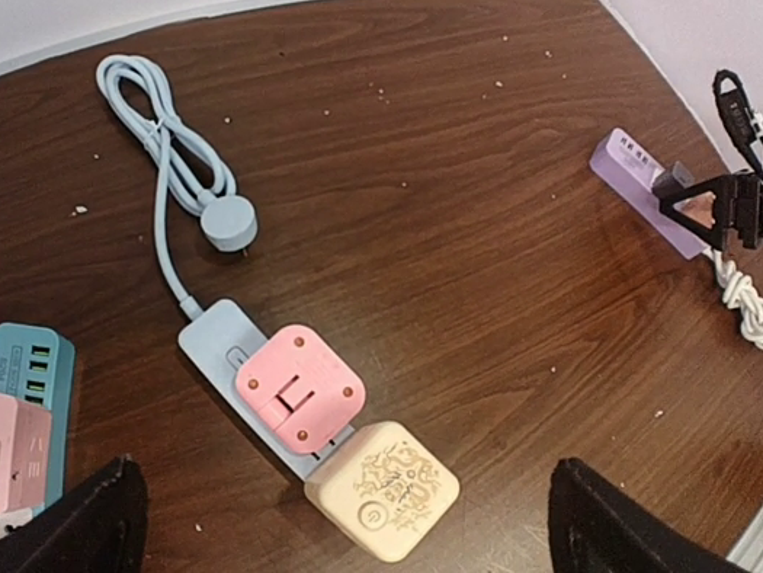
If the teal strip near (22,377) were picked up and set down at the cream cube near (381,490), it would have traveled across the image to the right.
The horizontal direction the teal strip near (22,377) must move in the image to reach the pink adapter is right.
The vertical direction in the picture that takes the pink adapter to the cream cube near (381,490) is down.
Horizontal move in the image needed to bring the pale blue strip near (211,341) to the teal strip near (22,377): left.
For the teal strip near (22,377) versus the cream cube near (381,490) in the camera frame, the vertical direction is up.
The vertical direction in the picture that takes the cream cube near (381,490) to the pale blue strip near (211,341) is up.
